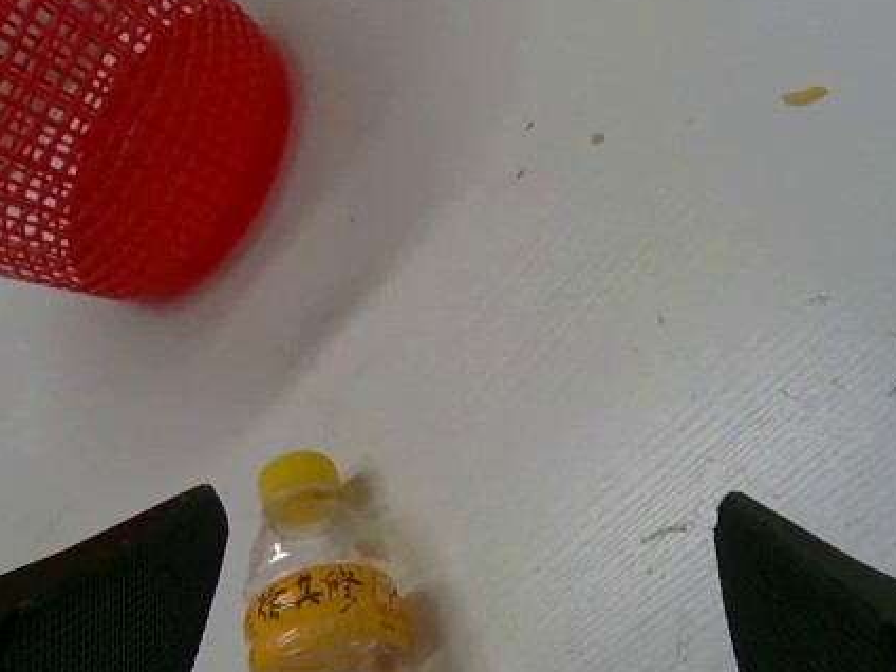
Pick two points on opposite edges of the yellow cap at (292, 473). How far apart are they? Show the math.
Physical span ≈ 3.2 cm
Endpoints: (257, 483), (335, 463)
Span in pixels = √((335 - 257)² + (483 - 463)²) = 81 px
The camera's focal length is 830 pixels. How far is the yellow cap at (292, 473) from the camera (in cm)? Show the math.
Distance = focal length × physical span / span in pixels = 830 × 3.2 / 81 = 32.8 cm
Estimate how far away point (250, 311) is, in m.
0.415
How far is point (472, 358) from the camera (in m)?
0.328
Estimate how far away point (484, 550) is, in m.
0.303
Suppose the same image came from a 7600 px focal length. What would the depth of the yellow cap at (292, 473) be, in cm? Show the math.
Distance = focal length × physical span / span in pixels = 7600 × 3.2 / 81 = 300.2 cm
